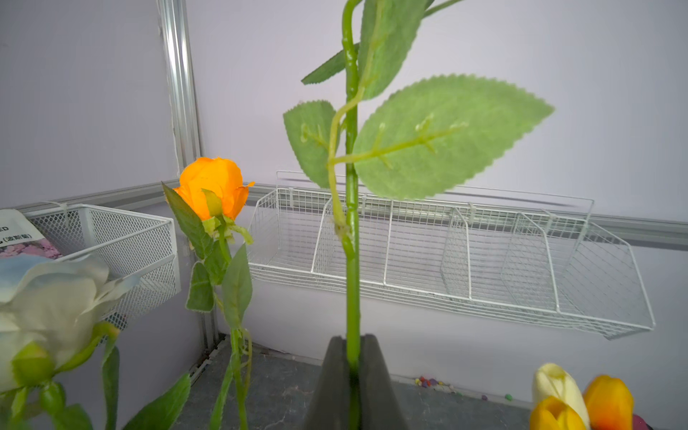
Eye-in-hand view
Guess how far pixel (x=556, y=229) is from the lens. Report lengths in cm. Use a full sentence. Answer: As far as I can tell, pixel (x=556, y=229) is 43.4 centimetres from the camera.
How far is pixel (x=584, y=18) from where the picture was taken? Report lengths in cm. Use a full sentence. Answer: Relative to the camera, pixel (x=584, y=18) sits at a depth of 35.6 centimetres.
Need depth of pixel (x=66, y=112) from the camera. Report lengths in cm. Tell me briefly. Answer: Looking through the camera, pixel (x=66, y=112) is about 35.0 centimetres away.
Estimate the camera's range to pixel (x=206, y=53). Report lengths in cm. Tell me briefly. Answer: The distance from the camera to pixel (x=206, y=53) is 46.0 centimetres.
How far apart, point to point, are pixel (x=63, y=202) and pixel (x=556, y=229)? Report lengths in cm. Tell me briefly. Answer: The straight-line distance between pixel (x=63, y=202) and pixel (x=556, y=229) is 79.0 centimetres.
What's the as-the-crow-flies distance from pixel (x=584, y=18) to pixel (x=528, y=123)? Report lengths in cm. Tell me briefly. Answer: From pixel (x=584, y=18) to pixel (x=528, y=123) it is 49.0 centimetres.
